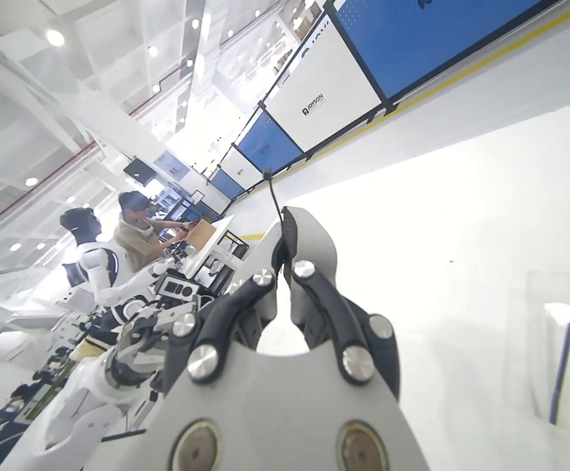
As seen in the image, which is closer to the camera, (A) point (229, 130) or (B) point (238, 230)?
(B) point (238, 230)

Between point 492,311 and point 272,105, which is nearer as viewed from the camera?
point 492,311

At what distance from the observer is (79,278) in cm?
134.1

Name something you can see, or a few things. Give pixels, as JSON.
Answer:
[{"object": "zip tie", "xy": [272, 192]}]

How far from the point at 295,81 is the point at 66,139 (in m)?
5.579

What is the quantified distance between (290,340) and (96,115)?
5.717 m

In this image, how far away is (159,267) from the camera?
49.95 inches

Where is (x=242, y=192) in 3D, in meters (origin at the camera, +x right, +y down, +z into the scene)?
(-1.118, -0.809, 4.927)

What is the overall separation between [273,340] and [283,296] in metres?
0.083

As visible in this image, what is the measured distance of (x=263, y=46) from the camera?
5017 millimetres

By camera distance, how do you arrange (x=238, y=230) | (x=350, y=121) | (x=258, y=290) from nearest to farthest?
1. (x=258, y=290)
2. (x=350, y=121)
3. (x=238, y=230)

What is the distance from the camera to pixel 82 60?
12.845 feet

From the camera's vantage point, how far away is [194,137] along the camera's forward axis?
545.2 centimetres

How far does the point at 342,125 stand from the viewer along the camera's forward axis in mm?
2572

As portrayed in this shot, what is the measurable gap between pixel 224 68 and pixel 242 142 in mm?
2907

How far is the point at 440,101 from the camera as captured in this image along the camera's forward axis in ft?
5.331

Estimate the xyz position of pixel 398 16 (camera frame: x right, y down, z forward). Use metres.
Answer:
(0.861, -1.647, 1.586)

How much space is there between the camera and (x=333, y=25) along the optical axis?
179.8 cm
